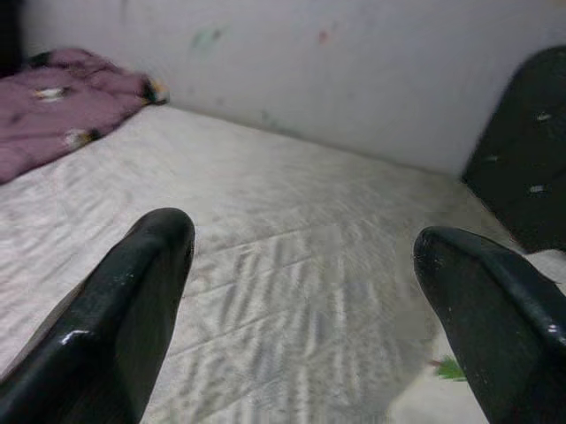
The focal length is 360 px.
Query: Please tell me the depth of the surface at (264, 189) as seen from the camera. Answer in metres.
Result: 0.970
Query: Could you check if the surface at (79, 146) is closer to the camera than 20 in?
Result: No.
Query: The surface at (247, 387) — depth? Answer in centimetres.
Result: 47.3
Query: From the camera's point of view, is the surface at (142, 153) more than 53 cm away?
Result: Yes.
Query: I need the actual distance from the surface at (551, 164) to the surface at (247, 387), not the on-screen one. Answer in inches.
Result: 38.7
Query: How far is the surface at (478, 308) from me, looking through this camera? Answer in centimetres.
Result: 7.3
